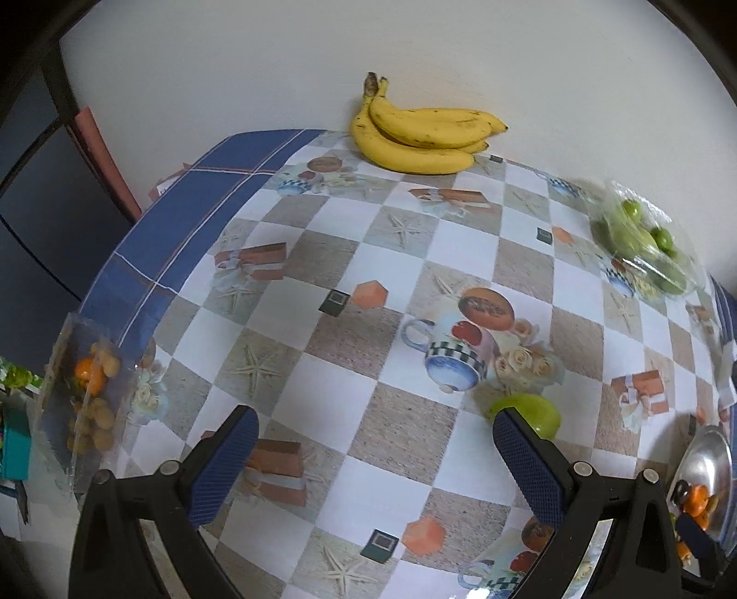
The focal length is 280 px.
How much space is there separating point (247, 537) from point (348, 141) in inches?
20.09

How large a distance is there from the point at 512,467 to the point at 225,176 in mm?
502

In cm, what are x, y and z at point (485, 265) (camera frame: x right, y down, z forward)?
(10.7, -5.7, 25.2)

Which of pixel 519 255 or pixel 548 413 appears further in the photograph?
pixel 519 255

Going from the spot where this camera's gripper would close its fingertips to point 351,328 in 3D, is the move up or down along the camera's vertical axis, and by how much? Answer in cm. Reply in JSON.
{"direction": "up", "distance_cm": 3.2}

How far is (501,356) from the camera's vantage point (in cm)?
21.1

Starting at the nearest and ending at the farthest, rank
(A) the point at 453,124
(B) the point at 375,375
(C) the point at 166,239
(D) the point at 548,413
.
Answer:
(D) the point at 548,413 < (B) the point at 375,375 < (A) the point at 453,124 < (C) the point at 166,239

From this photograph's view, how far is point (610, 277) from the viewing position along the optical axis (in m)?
0.24

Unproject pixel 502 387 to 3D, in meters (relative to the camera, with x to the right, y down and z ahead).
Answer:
(0.100, 0.049, 0.201)

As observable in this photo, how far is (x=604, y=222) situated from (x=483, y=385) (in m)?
0.29

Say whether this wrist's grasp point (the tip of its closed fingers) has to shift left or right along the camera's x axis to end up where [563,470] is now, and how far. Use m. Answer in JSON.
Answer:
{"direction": "right", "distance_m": 0.058}

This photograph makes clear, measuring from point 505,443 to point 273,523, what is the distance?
0.17 meters

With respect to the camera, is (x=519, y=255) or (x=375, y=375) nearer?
(x=375, y=375)

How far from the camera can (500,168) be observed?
0.33 m

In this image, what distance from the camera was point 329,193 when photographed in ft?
1.03

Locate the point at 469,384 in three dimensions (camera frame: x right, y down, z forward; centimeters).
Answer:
(7.3, 4.6, 20.5)

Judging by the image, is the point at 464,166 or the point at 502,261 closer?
the point at 502,261

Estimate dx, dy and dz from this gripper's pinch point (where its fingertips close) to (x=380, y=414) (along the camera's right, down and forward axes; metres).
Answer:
(0.006, 0.031, 0.069)

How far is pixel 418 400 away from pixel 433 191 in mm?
241

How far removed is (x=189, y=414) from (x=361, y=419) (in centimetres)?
15.4

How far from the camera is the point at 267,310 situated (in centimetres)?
24.5

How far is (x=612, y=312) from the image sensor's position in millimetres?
219

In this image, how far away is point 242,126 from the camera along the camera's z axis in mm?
444

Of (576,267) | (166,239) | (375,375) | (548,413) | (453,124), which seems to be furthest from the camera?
(166,239)

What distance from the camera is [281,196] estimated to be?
32.1cm

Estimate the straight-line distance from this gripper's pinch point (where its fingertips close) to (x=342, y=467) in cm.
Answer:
8.8

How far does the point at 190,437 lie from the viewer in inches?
7.61
